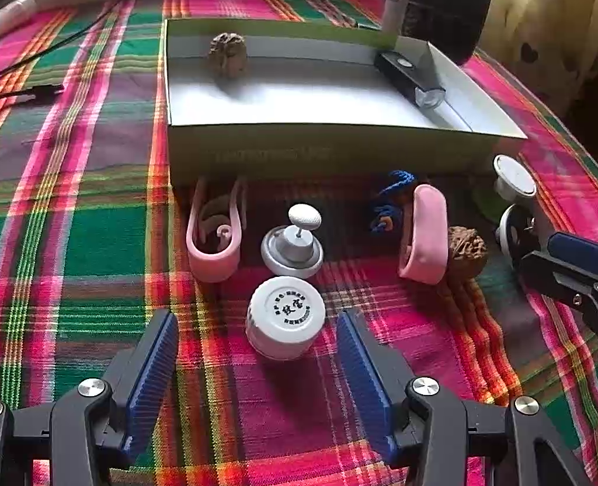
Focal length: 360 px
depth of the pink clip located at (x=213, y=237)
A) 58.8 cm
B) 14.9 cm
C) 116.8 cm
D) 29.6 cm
B
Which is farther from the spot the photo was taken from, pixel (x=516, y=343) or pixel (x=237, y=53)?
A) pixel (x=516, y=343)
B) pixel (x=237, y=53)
B
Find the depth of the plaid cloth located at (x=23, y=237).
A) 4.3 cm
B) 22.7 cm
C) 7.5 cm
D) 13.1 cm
D
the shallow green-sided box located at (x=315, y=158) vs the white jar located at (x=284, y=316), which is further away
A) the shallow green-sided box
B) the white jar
A
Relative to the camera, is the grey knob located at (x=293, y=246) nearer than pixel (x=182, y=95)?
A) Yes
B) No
A
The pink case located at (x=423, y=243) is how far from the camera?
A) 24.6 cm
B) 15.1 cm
B
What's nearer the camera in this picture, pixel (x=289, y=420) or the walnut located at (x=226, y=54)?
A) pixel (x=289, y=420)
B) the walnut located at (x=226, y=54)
A
